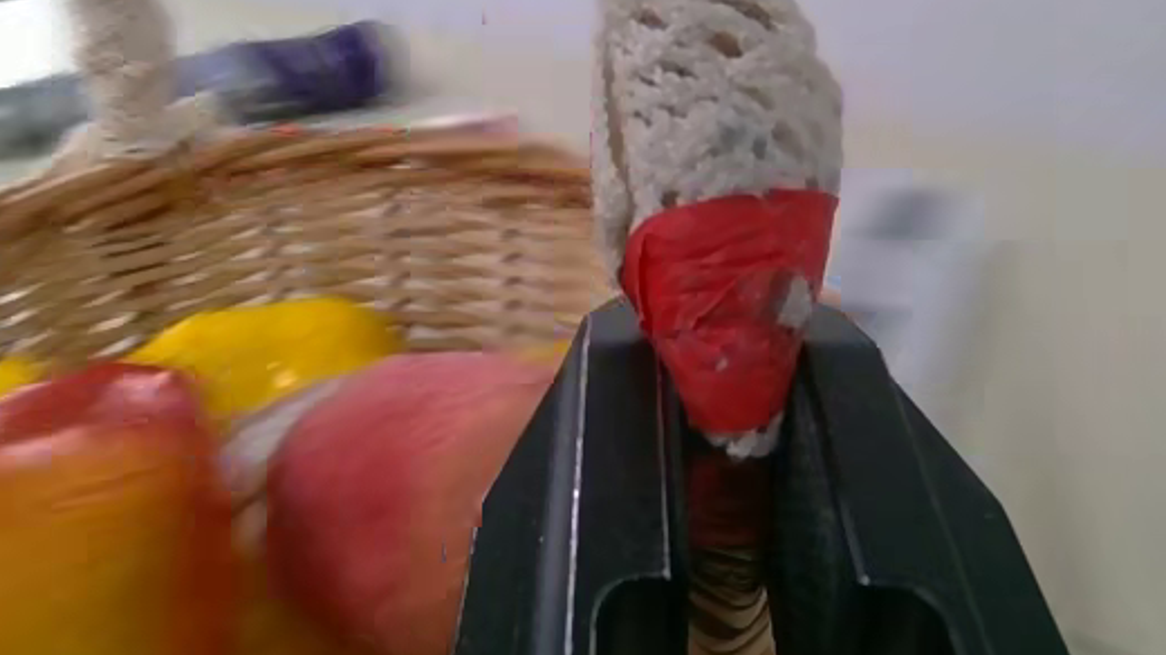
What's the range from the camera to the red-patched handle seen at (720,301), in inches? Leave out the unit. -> 2.6
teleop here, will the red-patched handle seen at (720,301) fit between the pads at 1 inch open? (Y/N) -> Y
